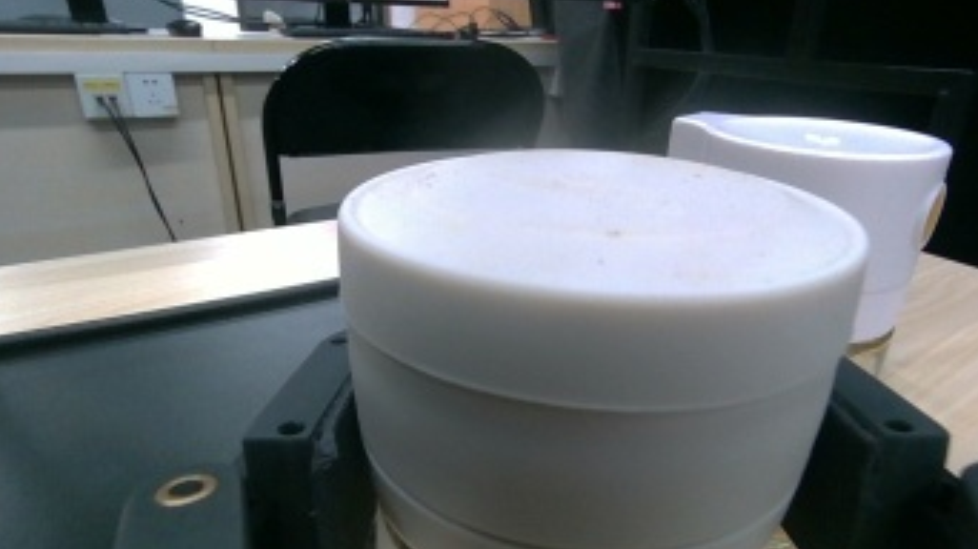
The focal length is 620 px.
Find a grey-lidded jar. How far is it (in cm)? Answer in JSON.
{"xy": [587, 398], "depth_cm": 5.5}
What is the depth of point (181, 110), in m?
1.336
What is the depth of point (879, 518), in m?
0.072
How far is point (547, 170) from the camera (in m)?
0.087
